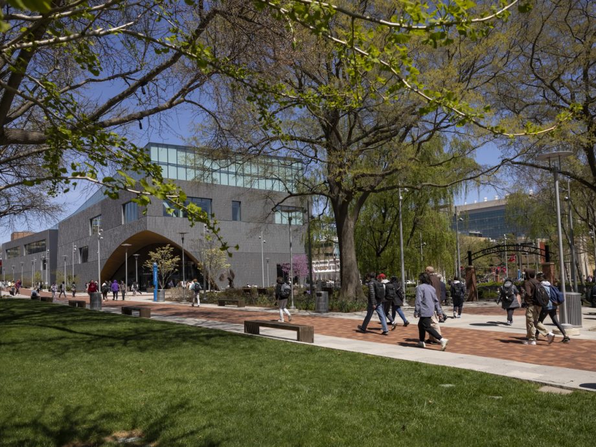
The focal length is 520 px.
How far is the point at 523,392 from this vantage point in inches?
272

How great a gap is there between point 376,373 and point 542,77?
19.1 meters

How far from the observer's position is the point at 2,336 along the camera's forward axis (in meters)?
12.2

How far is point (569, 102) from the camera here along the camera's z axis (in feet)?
71.7

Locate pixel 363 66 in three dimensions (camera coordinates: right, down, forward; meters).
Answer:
(0.73, -1.74, 5.73)

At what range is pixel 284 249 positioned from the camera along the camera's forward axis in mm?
66168

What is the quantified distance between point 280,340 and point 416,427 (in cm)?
693

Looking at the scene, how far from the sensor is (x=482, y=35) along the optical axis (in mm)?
5323

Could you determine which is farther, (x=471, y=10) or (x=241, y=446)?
(x=471, y=10)

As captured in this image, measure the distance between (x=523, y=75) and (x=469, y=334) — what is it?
13.7 m

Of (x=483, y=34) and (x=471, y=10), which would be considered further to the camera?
(x=471, y=10)

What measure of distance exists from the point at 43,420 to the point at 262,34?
7414 millimetres

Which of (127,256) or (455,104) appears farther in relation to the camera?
(127,256)

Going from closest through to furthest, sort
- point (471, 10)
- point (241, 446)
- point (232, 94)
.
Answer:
point (241, 446) < point (232, 94) < point (471, 10)

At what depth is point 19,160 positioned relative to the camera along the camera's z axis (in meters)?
18.0

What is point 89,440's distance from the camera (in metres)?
5.43

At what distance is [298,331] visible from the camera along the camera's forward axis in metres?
12.4

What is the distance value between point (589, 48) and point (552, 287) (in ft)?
41.7

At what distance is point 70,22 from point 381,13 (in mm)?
13970

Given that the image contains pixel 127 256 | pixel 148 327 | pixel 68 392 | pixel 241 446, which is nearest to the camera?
pixel 241 446

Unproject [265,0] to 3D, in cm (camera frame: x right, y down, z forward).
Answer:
(-31, -212, 491)

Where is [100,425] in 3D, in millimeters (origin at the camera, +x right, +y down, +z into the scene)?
(-2272, 2324, 5880)

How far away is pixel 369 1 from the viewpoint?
21642mm
